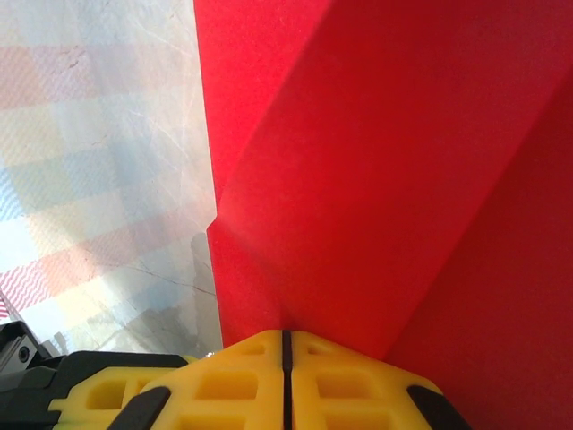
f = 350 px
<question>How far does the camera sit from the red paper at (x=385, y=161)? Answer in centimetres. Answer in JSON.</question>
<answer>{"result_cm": 5.5}</answer>
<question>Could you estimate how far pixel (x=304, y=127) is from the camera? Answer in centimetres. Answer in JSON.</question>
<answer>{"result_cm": 6.2}</answer>
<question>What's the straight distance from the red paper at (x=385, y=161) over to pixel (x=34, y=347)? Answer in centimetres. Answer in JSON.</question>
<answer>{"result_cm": 15.4}</answer>
